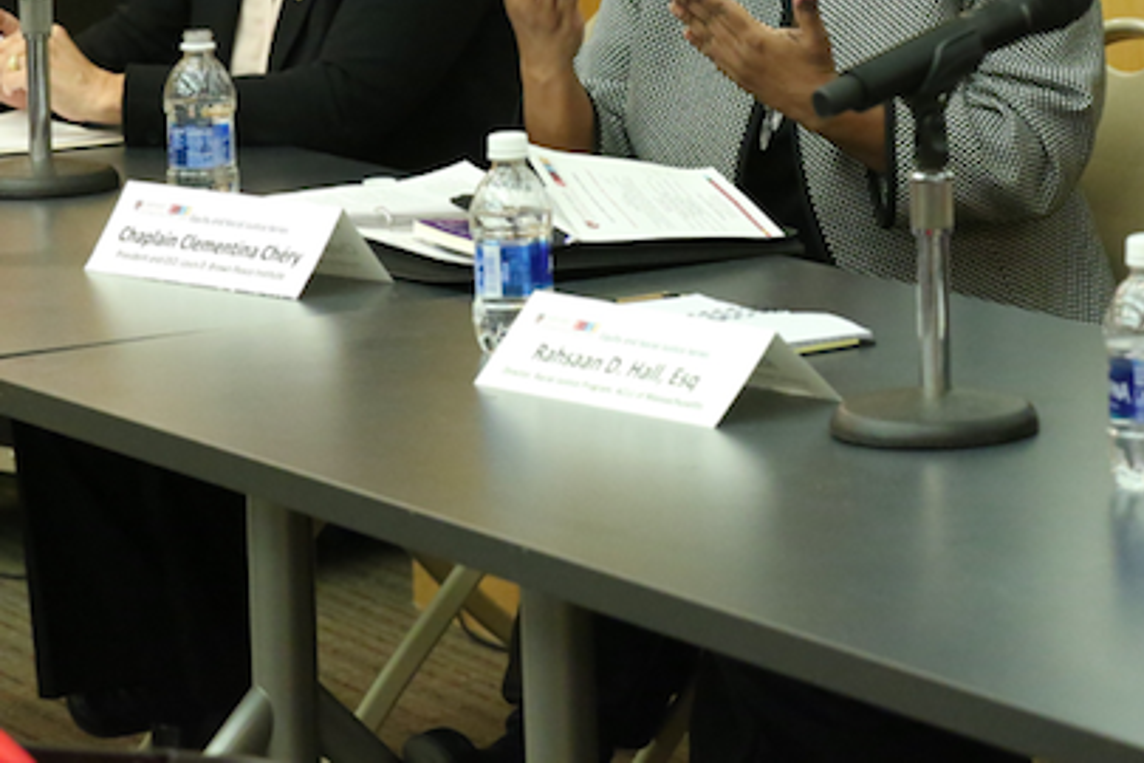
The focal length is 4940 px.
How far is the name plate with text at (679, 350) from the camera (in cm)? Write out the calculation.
Edge pixels: (503, 336), (838, 398)
True size ≈ 26.6 cm
Size in pixels = √((838 − 503)² + (398 − 336)²) = 341 px
Distance = focal length × true size / size in pixels = 4940 × 26.6 / 341 = 385.3 cm
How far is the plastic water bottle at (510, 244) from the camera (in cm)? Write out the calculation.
Edge pixels: (490, 133), (494, 350)
True size ≈ 18.9 cm
Size in pixels = √((494 − 490)² + (350 − 133)²) = 217 px
Distance = focal length × true size / size in pixels = 4940 × 18.9 / 217 = 430.3 cm
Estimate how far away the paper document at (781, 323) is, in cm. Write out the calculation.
Edge pixels: (648, 302), (873, 335)
True size ≈ 19.8 cm
Size in pixels = √((873 − 648)² + (335 − 302)²) = 227 px
Distance = focal length × true size / size in pixels = 4940 × 19.8 / 227 = 430.9 cm
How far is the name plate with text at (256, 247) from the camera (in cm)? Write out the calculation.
Edge pixels: (96, 241), (391, 279)
True size ≈ 28.8 cm
Size in pixels = √((391 − 96)² + (279 − 241)²) = 297 px
Distance = focal length × true size / size in pixels = 4940 × 28.8 / 297 = 479.0 cm
